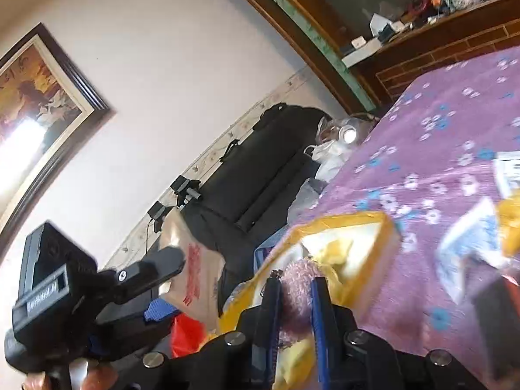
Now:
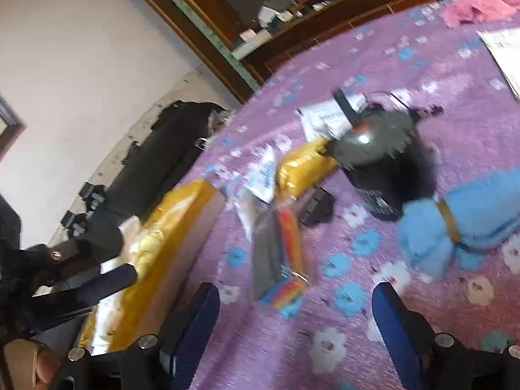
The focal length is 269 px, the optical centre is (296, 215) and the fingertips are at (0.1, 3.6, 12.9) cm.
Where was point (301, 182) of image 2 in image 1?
[515, 245]
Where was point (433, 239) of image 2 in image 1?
out of view
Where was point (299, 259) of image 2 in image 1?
out of view
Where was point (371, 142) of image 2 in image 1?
out of view
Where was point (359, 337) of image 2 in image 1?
out of view
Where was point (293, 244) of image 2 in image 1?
out of view
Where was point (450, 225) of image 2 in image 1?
out of view
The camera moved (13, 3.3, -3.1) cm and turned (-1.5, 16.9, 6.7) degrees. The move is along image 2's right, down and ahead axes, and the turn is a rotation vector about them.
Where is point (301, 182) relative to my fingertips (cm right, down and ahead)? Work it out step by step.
Match in image 1: (515, 245)
Lens distortion: too large to triangulate
Estimated depth ≈ 25.2 cm
Right of the camera = (x − centre x) × depth ÷ focal length = (301 − 296) × 25.2 ÷ 269 = 0.5 cm
Down from the camera = (y − centre y) × depth ÷ focal length = (182 − 215) × 25.2 ÷ 269 = -3.1 cm
Offset = (right, down, depth) − fingertips = (0.5, -3.1, 25.2) − (0.1, 3.6, 12.9) = (0.4, -6.7, 12.3) cm
Between the fingers? no
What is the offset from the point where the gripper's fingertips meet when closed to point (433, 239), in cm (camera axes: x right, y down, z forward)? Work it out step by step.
Match in image 1: out of view, so can't triangulate
Estimated depth ≈ 12.6 cm
Right of the camera ≈ 7.1 cm
Down from the camera ≈ 1.2 cm
Offset = (right, down, depth) − fingertips = (7.1, 1.2, 12.6) − (0.1, 3.6, 12.9) = (7.0, -2.4, -0.3) cm
Between the fingers? no
